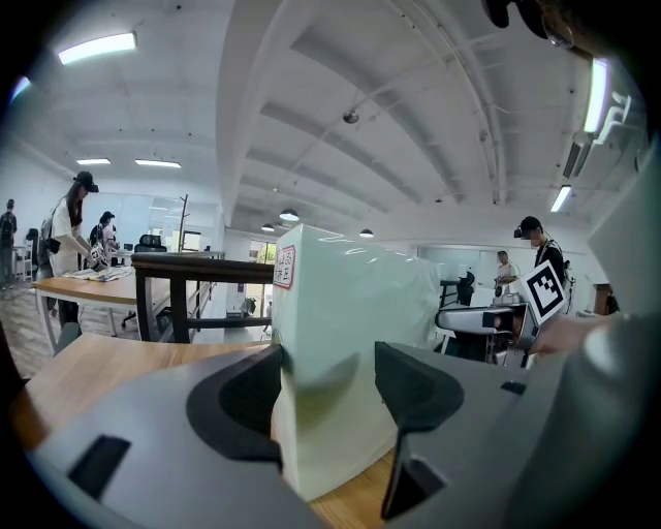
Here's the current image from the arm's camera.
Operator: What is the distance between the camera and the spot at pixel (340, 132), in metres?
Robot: I'd say 2.76 m.
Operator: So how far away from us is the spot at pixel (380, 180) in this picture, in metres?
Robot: The camera is 4.44 m from the spot at pixel (380, 180).
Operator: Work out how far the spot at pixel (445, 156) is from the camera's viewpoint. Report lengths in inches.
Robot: The depth is 105 in.
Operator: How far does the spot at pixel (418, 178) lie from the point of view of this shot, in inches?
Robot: It's 156 in away.
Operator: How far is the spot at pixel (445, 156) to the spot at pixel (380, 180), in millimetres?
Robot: They're about 2070 mm apart.
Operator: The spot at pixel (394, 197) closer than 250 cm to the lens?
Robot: No.
